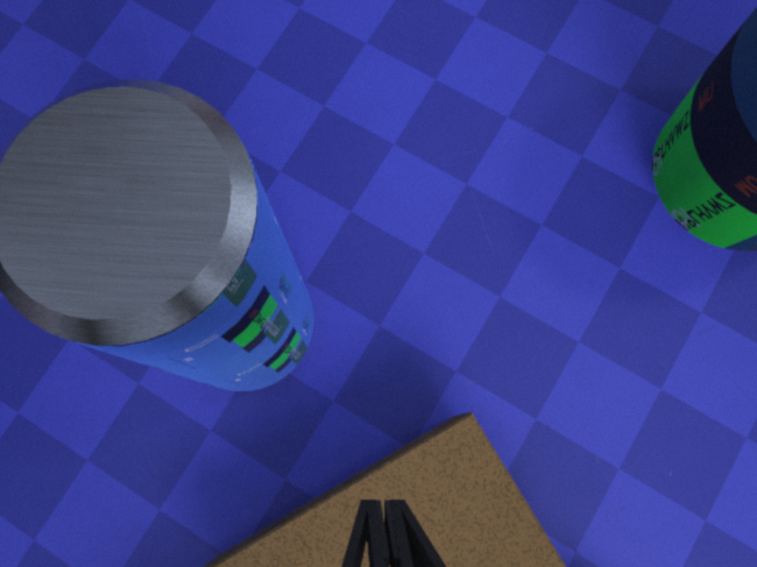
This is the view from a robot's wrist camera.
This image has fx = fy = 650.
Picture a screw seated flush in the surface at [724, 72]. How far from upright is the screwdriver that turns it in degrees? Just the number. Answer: 88
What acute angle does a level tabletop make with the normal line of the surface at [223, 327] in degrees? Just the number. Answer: 0
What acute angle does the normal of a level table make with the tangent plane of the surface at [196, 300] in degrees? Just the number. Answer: 45
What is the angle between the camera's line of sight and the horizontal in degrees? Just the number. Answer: 77
